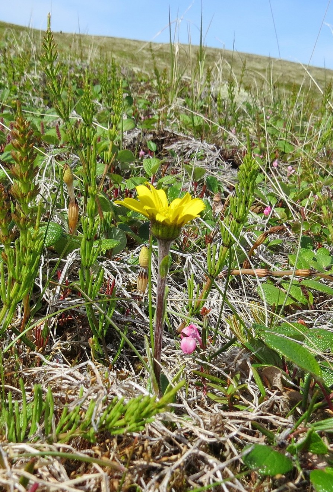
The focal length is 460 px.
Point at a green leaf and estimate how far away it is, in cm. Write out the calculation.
Pixel: (293, 352)
Opposite edges: (263, 333), (321, 372)
Span in pixels = √((321 − 263)² + (372 − 333)²) = 70 px
Physical span ≈ 3.0 cm
Depth = focal length × physical span ÷ span in pixels = 460 × 3.0 ÷ 70 = 19.7 cm
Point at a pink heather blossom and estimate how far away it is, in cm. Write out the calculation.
Pixel: (190, 339)
Opposite edges: (188, 353), (192, 323)
Span in pixels = √((192 − 188)² + (353 − 323)²) = 30 px
Physical span ≈ 1.5 cm
Depth = focal length × physical span ÷ span in pixels = 460 × 1.5 ÷ 30 = 23.0 cm
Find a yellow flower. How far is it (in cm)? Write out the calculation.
Pixel: (164, 210)
Opposite edges: (115, 200), (197, 216)
Span in pixels = √((197 − 115)² + (216 − 200)²) = 84 px
Physical span ≈ 3.6 cm
Depth = focal length × physical span ÷ span in pixels = 460 × 3.6 ÷ 84 = 19.7 cm
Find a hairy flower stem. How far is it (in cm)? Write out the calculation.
Pixel: (161, 304)
Opposite edges: (161, 394), (164, 239)
Span in pixels = √((164 − 161)² + (394 − 239)²) = 155 px
Physical span ≈ 7.0 cm
Depth = focal length × physical span ÷ span in pixels = 460 × 7.0 ÷ 155 = 20.8 cm
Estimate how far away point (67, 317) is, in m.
0.261
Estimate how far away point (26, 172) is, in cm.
19.9
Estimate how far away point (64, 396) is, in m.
0.213
